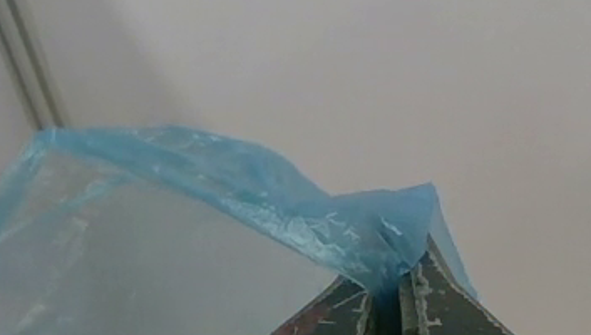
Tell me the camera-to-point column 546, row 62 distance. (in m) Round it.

roughly 0.58 m

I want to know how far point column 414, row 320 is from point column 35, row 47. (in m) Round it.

roughly 0.85 m

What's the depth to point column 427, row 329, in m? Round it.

roughly 0.09 m

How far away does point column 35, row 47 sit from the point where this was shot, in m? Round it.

roughly 0.87 m

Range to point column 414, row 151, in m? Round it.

roughly 0.69 m

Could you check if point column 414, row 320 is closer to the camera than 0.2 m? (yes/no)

yes

